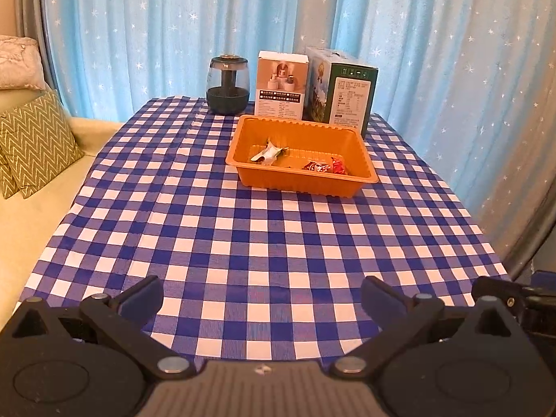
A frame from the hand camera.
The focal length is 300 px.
Question: Let's figure out how wide the orange tray is. (Unit: centimetres) A rough figure will do.
Answer: That'd be about 28 cm.

Question: From the camera's point of view, which is nearer: the blue-and-white checked cloth or the orange tray?
Answer: The nearer one is the blue-and-white checked cloth.

